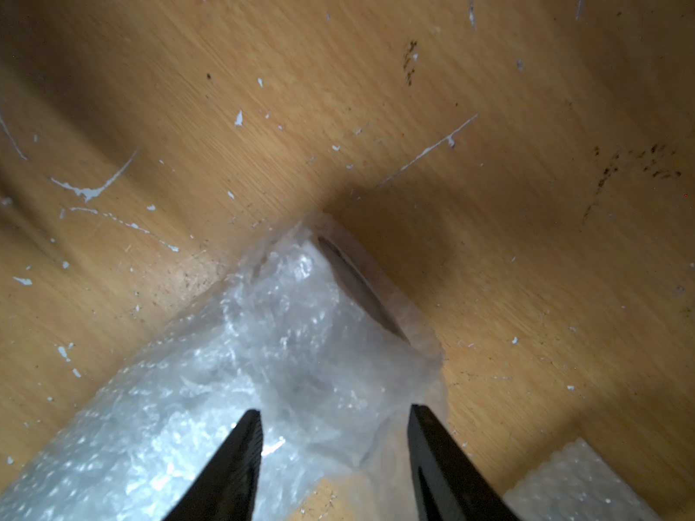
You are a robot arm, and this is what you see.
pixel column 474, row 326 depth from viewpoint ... 7.1 inches.
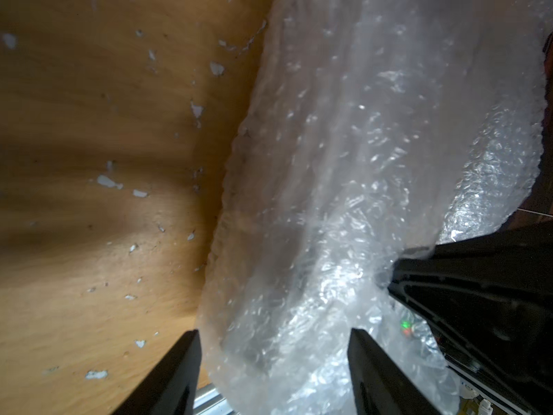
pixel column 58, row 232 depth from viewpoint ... 4.2 inches.
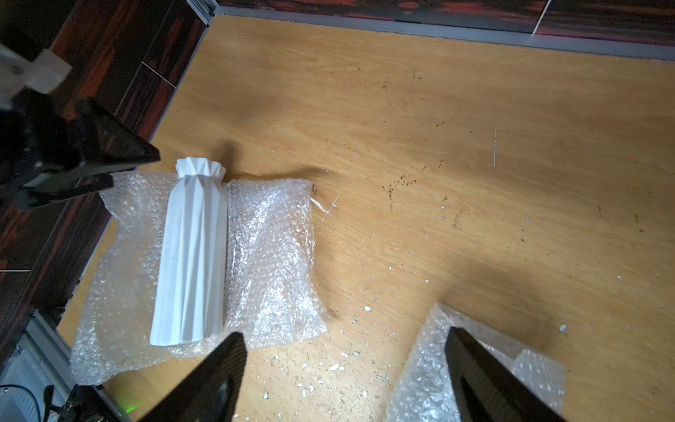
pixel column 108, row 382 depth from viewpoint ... 15.8 inches.
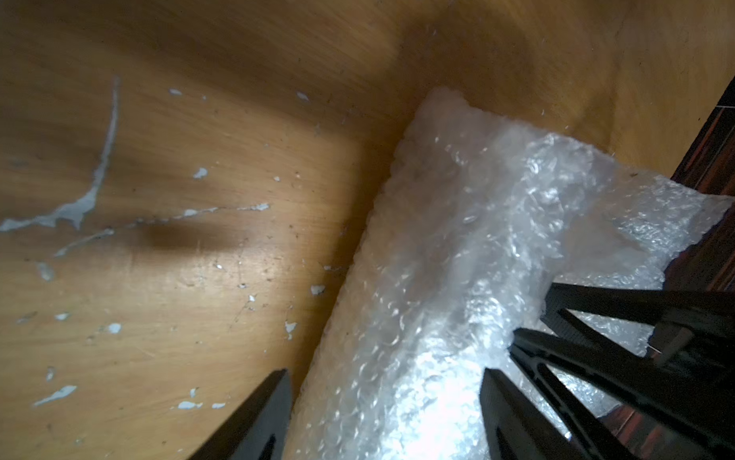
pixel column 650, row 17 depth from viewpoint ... 9.8 inches.
